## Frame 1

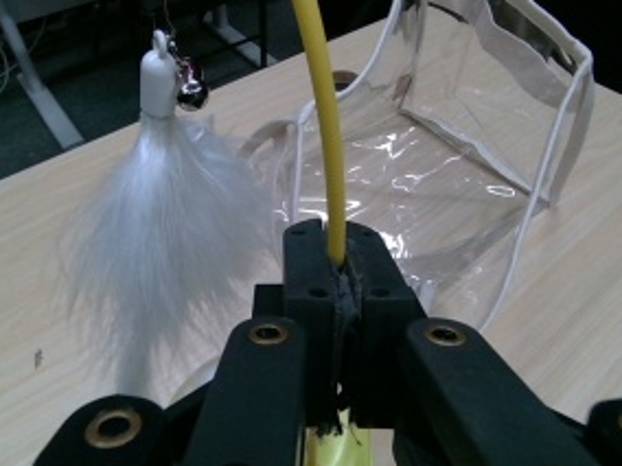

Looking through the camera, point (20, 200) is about 17.9 inches away.
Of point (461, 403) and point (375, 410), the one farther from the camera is point (375, 410).
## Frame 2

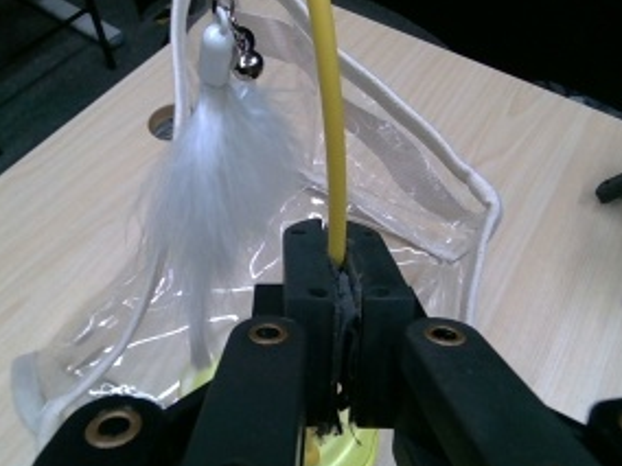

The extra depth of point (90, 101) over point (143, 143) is 35.8 inches.
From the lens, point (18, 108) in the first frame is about 62.0 inches away.
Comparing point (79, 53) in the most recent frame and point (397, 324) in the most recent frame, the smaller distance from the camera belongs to point (397, 324) in the most recent frame.
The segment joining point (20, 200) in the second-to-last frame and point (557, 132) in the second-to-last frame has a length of 18.4 inches.
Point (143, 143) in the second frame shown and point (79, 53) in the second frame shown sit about 49.6 inches from each other.
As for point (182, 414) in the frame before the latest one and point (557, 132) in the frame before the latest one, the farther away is point (557, 132) in the frame before the latest one.
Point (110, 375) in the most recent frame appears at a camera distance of 12.7 inches.
